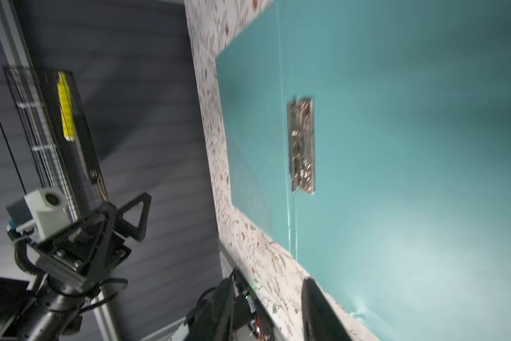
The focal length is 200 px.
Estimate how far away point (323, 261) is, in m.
0.240
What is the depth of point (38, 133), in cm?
46.6
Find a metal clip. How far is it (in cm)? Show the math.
Position in the image: (301, 108)
Endpoints: (300, 99), (301, 189)
Apparent size = sqrt((301 - 300)^2 + (189 - 99)^2) = 90 px
Real size ≈ 9.9 cm
Distance = focal length * real size / apparent size = 200 * 9.9 / 90 = 22.0 cm
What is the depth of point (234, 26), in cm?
33.0
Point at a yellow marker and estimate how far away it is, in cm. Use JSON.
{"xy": [64, 93], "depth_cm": 38.2}
